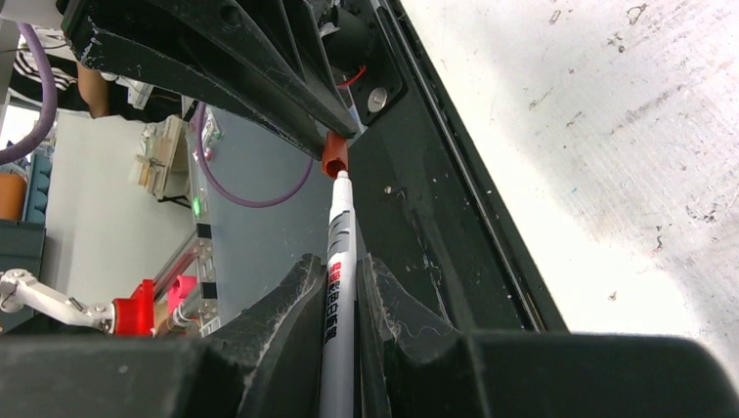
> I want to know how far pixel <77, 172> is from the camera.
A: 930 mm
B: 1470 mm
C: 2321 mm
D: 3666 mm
C
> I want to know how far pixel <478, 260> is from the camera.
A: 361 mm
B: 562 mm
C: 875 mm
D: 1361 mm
A
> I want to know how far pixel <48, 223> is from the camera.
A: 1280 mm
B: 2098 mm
B
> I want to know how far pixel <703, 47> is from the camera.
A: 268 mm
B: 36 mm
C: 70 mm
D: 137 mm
A
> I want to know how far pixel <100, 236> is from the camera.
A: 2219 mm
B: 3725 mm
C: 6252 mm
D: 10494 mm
A
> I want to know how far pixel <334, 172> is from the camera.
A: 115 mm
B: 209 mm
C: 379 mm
B
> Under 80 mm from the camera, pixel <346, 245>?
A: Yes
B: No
B
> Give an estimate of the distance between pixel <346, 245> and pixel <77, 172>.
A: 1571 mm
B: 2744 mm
B
